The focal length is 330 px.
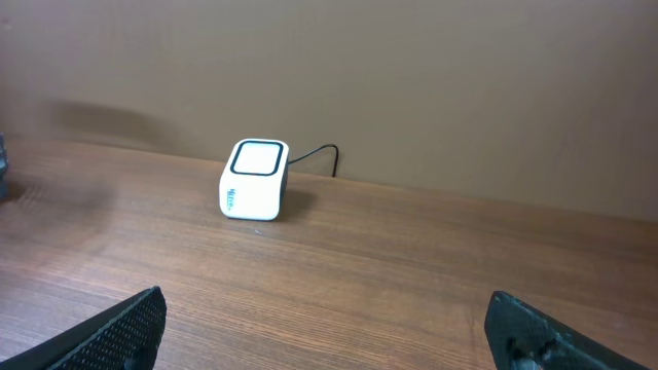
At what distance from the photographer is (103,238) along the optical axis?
435 mm

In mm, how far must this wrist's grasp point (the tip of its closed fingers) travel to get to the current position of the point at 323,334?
246

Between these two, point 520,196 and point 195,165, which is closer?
point 520,196

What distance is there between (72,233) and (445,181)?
23.03 inches

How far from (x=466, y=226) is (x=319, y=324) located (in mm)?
295

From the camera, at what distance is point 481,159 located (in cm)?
57.7

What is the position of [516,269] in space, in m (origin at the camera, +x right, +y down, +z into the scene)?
(0.241, 0.108, 0.418)

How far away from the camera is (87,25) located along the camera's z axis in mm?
639

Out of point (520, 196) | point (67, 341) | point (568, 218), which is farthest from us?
point (520, 196)

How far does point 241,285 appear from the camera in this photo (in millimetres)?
369

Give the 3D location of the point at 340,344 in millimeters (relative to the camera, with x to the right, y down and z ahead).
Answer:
(14, 148, 306)

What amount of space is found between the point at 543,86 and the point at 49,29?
0.915 meters

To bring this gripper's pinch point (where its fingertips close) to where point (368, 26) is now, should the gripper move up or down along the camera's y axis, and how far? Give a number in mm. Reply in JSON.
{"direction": "up", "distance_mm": 289}

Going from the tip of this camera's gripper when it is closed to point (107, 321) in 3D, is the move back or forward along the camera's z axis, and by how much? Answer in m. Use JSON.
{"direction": "back", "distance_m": 0.023}

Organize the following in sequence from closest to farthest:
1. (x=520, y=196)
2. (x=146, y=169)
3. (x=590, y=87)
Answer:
(x=590, y=87)
(x=520, y=196)
(x=146, y=169)

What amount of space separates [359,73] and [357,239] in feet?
0.935

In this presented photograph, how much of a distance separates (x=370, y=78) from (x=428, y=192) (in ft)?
0.746

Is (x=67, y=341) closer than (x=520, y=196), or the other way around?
(x=67, y=341)

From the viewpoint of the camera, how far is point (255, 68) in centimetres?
60.2

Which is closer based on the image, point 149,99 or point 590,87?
point 590,87

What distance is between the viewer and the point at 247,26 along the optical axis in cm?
57.6

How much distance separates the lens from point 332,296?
1.185 feet

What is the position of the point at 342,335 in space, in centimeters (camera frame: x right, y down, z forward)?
(1.6, 14.4, 31.5)

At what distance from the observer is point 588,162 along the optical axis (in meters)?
0.542

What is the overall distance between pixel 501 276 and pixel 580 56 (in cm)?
35.3

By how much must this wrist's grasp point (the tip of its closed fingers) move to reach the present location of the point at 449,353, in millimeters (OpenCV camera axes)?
(114, 120, 208)

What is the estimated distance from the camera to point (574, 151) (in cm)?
54.0
